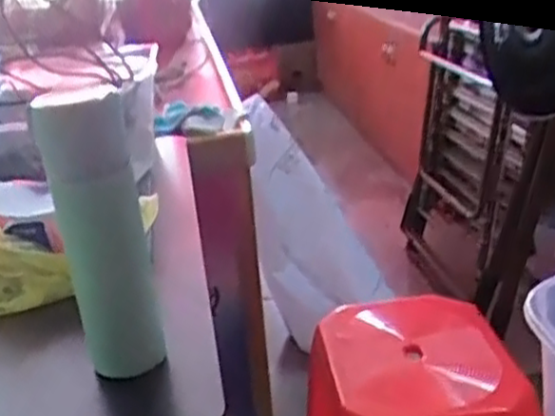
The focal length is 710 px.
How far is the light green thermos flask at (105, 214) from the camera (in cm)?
59.0
